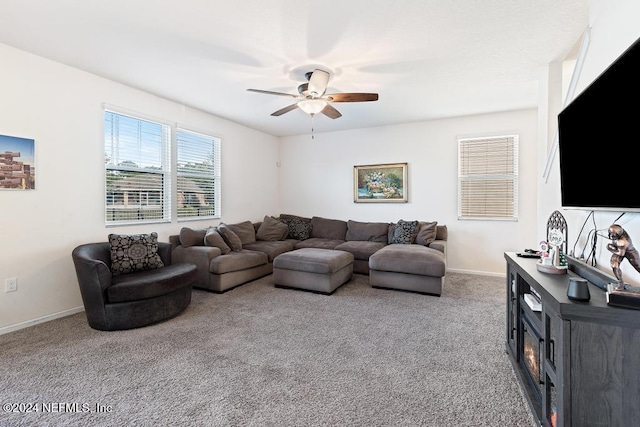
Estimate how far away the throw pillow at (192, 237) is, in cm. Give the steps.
Edges: (178, 235), (205, 235)
Physical span ≈ 36.4 cm
Span in the image = 205 − 178 = 27 px
Focal length ≈ 300 px
Distance from the camera = focal length × physical span ÷ span in the image = 300 × 36.4 ÷ 27 = 404.4 cm
